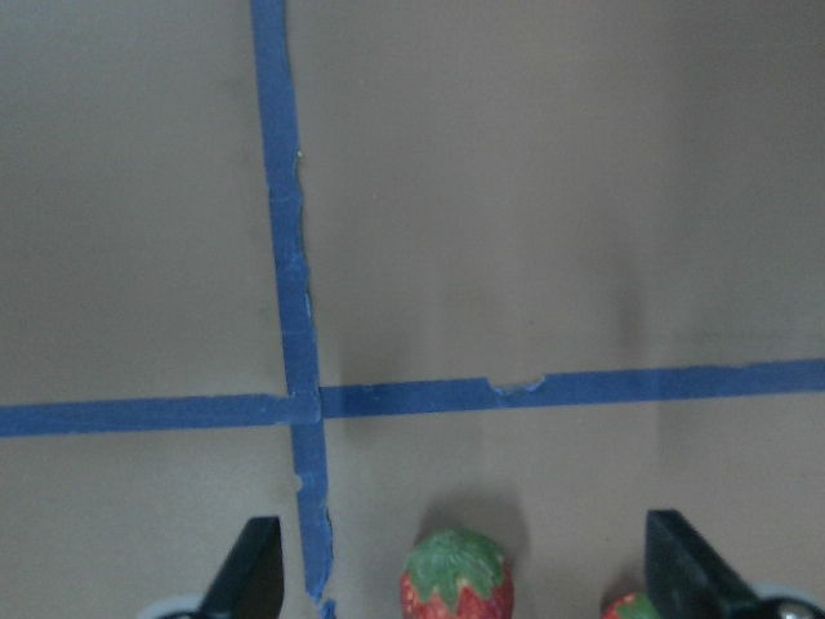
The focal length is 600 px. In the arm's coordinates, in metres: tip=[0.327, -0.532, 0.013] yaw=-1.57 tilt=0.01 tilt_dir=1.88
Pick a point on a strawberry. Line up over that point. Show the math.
Strawberry: at (456, 577)
Going straight down, the gripper lands at: (456, 497)
Offset right in the picture ~ -0.001 m
Offset up in the picture ~ -0.014 m
Picture right, in the arm's axes = (cos(yaw), sin(yaw)) = (cos(-1.57), sin(-1.57)) = (0.001, -1.000)
Picture up, in the arm's axes = (-sin(yaw), cos(yaw)) = (1.000, 0.001)
Move = offset right * picture right + offset up * picture up = -0.001 * (0.001, -1.000) + (-0.014) * (1.000, 0.001) = (-0.014, 0.001) m
Target = tip + move = (0.327, -0.532) + (-0.014, 0.001) = (0.313, -0.531) m
Distance to move = sqrt((-0.014)**2 + 0.001**2) = 0.014 m
Lined up to begin with (within 0.02 m)? 0.014 < 0.02, so yes
